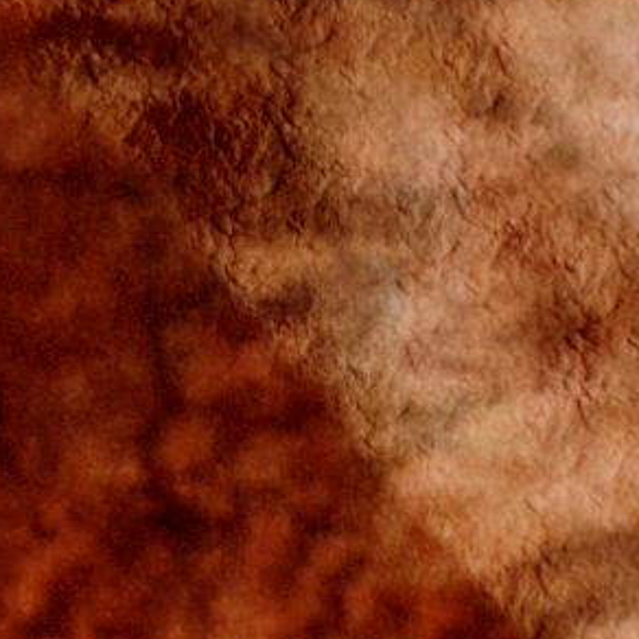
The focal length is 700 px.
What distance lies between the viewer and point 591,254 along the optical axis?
6.79ft

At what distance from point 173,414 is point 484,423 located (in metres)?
0.84

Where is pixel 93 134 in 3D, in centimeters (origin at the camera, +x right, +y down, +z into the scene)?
(-58, -47, 190)

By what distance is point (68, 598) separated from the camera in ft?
6.25

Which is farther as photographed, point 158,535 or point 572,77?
point 572,77

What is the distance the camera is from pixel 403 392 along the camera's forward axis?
187cm

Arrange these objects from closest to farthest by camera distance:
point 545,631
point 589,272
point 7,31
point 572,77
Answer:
point 545,631, point 7,31, point 589,272, point 572,77

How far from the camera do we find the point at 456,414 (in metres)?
1.88

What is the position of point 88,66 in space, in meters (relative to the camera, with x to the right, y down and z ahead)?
(-0.60, -0.64, 1.92)

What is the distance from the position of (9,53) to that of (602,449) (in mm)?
1916

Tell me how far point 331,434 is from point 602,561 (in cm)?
84

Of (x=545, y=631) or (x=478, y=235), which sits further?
(x=478, y=235)

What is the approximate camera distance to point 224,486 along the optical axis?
186cm

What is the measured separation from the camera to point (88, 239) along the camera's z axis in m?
1.90

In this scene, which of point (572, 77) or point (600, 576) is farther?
point (572, 77)

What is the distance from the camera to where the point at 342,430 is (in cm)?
183

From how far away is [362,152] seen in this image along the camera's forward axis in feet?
6.60

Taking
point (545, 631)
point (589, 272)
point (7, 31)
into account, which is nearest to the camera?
point (545, 631)

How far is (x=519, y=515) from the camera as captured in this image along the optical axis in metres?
1.85

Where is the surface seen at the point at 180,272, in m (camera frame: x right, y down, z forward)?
(-0.36, -0.11, 1.87)

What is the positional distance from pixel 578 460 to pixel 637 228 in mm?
734

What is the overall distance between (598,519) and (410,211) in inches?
39.8

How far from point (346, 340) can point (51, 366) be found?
2.62 feet
